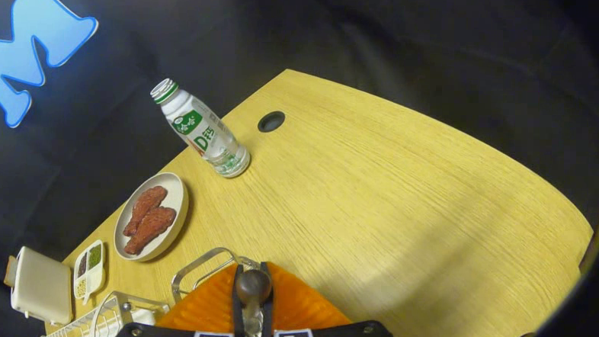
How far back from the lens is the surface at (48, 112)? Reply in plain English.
From the lens, the surface at (48, 112) is about 12.3 inches away.
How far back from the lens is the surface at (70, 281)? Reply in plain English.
From the lens, the surface at (70, 281) is about 14.0 inches away.
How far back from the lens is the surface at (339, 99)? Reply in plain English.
From the lens, the surface at (339, 99) is about 15.6 inches away.
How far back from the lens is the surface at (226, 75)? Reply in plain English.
From the lens, the surface at (226, 75) is about 20.1 inches away.
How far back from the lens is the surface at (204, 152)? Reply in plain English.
From the lens, the surface at (204, 152) is about 12.7 inches away.
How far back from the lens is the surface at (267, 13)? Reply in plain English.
From the lens, the surface at (267, 13) is about 18.8 inches away.
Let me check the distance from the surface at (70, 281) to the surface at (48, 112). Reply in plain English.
The surface at (70, 281) and the surface at (48, 112) sit about 18.9 inches from each other.
